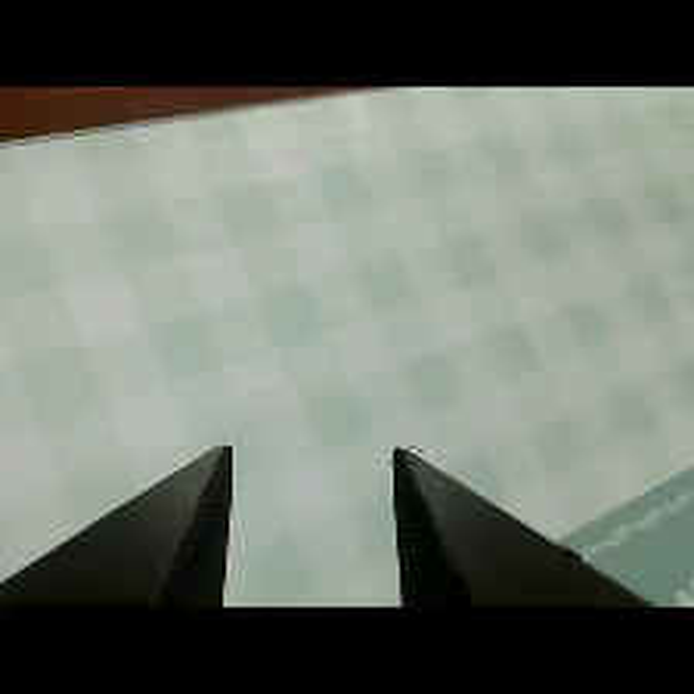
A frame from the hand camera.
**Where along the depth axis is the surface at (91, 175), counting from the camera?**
Roughly 47.5 cm.

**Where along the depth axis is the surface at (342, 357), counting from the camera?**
Roughly 50.3 cm.

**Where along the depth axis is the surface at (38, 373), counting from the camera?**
Roughly 43.0 cm.

